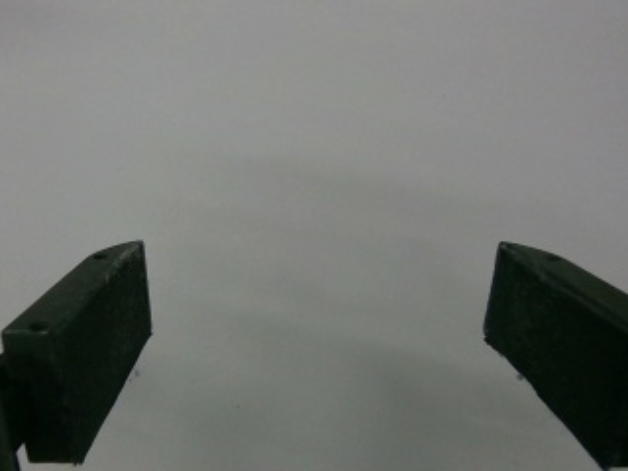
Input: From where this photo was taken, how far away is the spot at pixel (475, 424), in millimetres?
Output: 120 mm
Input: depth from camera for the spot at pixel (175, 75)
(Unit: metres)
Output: 0.195 m
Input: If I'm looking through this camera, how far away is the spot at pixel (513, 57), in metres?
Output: 0.225 m
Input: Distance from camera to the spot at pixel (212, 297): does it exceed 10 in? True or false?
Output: False
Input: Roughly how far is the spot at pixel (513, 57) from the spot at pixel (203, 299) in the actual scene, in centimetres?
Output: 19.8 cm
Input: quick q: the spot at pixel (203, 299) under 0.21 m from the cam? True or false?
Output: True
